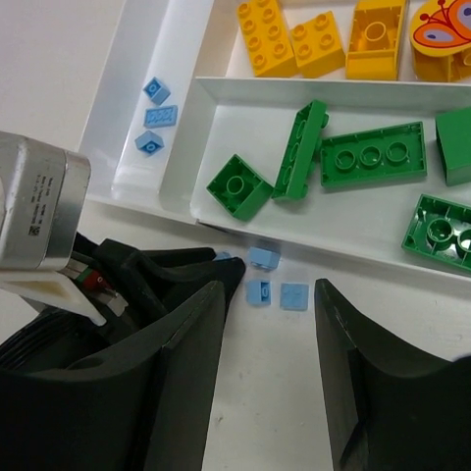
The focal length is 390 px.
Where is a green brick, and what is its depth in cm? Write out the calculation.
Pixel: (460, 235)
Opposite edges: (448, 263), (467, 207)
Apparent span = sqrt((467 - 448)^2 + (263 - 207)^2) = 59 px
Physical span ≈ 3.1 cm
Distance from the camera = focal length * physical span / apparent span = 390 * 3.1 / 59 = 20.5 cm
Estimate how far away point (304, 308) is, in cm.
24.9
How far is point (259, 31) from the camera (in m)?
0.28
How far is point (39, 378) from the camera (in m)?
0.04
